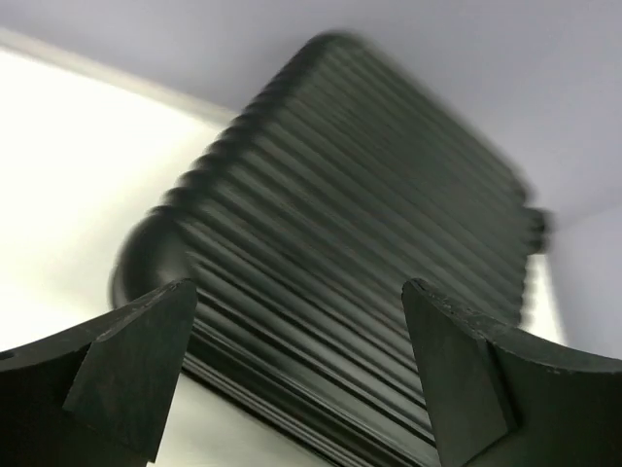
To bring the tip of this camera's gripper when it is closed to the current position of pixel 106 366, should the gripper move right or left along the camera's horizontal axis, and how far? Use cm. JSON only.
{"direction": "left", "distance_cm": 4.1}

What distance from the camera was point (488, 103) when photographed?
0.589m

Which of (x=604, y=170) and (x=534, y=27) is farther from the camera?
(x=604, y=170)

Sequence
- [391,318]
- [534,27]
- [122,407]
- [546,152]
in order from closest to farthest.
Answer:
[122,407] < [391,318] < [534,27] < [546,152]

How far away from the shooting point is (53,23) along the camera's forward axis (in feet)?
1.557

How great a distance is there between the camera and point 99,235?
0.429m

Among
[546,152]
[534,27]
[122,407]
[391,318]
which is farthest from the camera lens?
[546,152]

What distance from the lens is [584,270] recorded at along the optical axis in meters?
0.815

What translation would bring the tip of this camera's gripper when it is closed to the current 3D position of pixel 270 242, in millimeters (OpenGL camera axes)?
(-29, 12, -146)

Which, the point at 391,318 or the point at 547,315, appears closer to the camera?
the point at 391,318

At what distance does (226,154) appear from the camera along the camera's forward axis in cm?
32.0

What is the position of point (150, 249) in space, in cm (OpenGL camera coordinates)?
(-11.3, -0.9, -25.6)

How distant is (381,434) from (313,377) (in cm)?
6.7

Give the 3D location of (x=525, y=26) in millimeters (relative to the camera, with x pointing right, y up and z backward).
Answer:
(269, 268, -476)

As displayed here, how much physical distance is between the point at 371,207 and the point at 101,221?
12.36 inches

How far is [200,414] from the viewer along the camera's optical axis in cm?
41.1

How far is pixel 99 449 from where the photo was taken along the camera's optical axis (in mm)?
81

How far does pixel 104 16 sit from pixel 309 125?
321 millimetres

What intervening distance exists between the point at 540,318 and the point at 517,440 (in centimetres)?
86.4

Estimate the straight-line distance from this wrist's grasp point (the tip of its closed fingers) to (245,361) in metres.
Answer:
0.125

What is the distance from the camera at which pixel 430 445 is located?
28.4 cm

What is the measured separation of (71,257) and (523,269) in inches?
20.37

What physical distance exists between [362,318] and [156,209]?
0.591ft

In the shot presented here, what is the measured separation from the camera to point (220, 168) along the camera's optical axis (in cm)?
30.8

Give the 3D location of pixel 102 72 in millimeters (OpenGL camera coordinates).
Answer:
(-302, 232, -525)

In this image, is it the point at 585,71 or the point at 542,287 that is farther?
the point at 542,287

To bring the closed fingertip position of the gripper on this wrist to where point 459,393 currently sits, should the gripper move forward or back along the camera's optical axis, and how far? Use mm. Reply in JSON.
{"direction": "back", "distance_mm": 57}
